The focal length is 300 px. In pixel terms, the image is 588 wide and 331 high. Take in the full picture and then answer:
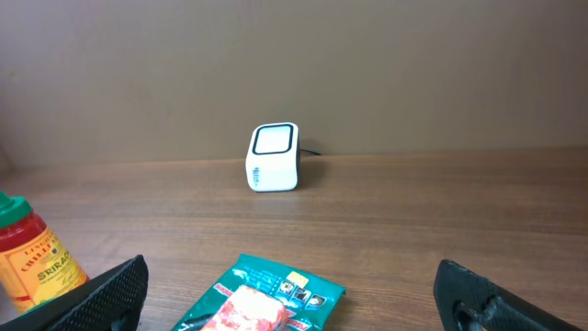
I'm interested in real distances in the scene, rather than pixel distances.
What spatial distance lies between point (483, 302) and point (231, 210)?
449mm

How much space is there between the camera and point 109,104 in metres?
0.71

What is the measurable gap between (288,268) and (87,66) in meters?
0.67

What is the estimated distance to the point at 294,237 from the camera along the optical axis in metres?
0.41

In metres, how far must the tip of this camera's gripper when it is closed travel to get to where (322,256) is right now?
0.28

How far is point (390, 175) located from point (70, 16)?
0.73 meters

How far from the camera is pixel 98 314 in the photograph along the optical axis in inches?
2.85

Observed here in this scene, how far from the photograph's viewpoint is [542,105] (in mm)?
512

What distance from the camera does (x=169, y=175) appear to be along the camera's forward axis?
0.66 meters

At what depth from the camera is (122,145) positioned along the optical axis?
75.4 centimetres

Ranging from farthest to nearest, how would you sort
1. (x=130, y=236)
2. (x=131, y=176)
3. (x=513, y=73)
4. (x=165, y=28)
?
(x=131, y=176), (x=165, y=28), (x=513, y=73), (x=130, y=236)

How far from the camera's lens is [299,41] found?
552 millimetres

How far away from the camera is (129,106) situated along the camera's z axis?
0.70m

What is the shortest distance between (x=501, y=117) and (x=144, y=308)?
24.82 inches

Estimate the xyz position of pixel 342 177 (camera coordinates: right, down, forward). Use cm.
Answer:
(9.2, 2.4, 54.0)

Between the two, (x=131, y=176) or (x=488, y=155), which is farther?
(x=131, y=176)

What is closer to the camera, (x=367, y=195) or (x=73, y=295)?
(x=73, y=295)

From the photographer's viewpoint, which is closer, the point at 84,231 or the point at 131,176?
the point at 84,231

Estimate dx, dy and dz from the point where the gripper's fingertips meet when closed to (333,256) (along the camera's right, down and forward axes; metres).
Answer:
(0.052, 0.077, 0.267)

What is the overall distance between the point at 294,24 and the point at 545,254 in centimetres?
49.5

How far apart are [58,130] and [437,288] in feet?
3.15

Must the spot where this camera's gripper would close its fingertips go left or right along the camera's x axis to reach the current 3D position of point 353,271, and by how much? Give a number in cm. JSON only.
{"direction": "right", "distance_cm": 7.0}

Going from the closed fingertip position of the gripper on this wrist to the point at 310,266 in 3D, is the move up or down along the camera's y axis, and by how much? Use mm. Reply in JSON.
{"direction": "down", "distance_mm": 85}

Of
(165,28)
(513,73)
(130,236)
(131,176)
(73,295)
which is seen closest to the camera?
(73,295)

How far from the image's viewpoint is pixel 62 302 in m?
0.06

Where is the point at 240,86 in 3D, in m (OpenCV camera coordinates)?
(-0.106, -0.160, 0.617)

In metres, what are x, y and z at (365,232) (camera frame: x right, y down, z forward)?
(0.098, 0.090, 0.395)
